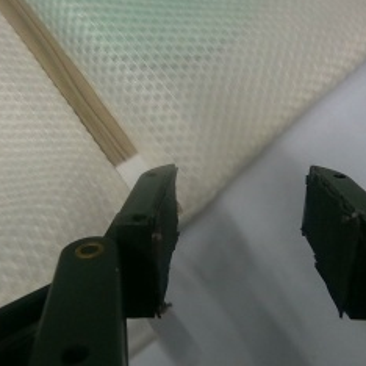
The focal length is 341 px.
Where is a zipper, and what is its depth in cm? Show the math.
Position in the image: (64, 85)
Edges: (52, 79), (73, 64)
Size in the image = √((73 − 52)² + (79 − 64)²) = 26 px
Physical size ≈ 1.2 cm
Depth = focal length × physical size ÷ size in the image = 341 × 1.2 ÷ 26 = 15.7 cm
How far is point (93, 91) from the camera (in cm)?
14.3
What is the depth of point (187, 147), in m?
0.136
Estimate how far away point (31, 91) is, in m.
0.145
